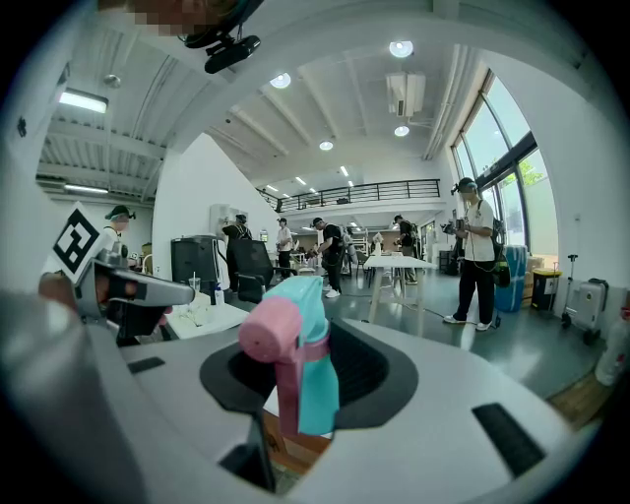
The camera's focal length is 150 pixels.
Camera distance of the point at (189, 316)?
Approximately 69 centimetres
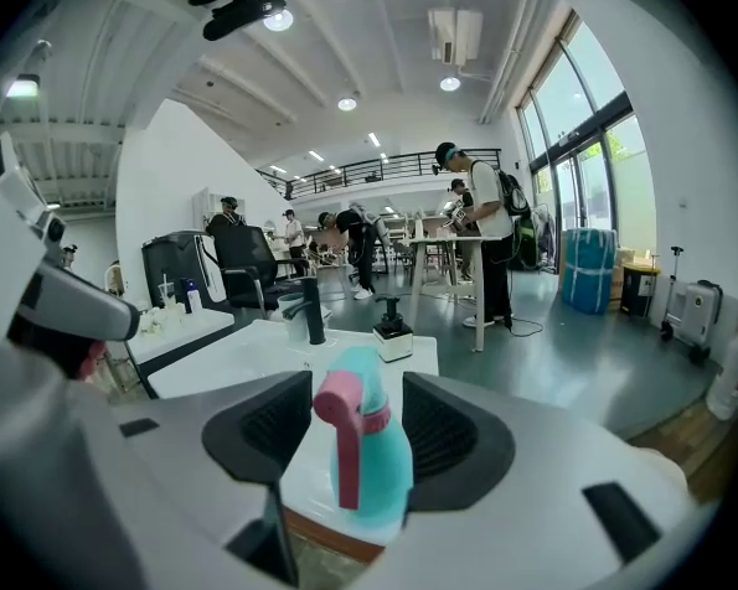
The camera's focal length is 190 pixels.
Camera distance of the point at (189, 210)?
Approximately 211 centimetres
